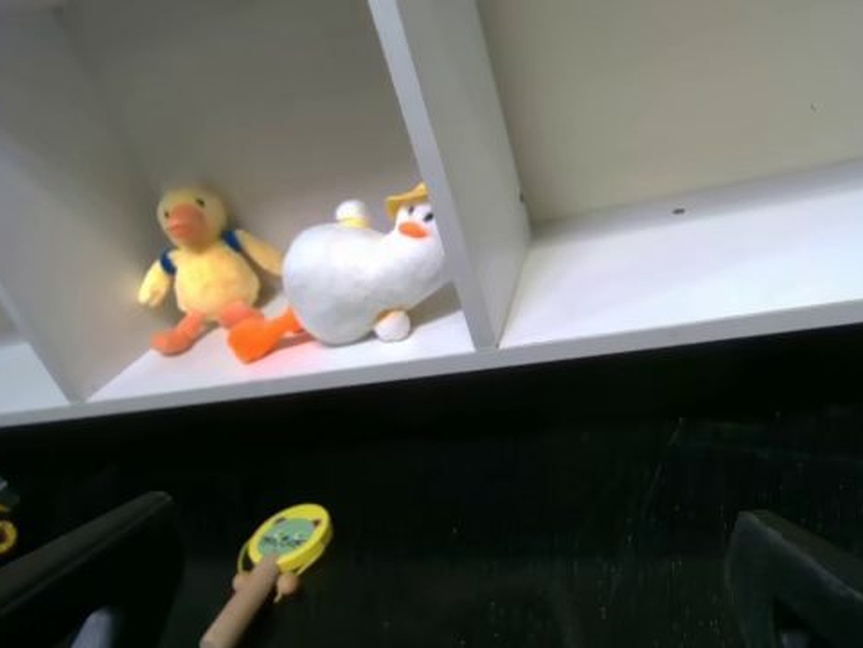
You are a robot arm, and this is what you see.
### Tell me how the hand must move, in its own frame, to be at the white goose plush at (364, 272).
Left: 6.3 cm; down: 6.2 cm; forward: 25.0 cm

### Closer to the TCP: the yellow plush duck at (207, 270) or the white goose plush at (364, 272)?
The white goose plush

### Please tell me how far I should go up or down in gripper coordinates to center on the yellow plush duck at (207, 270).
Down: 10.4 cm

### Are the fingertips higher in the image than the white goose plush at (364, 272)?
No

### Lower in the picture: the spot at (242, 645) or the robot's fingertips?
The spot at (242, 645)

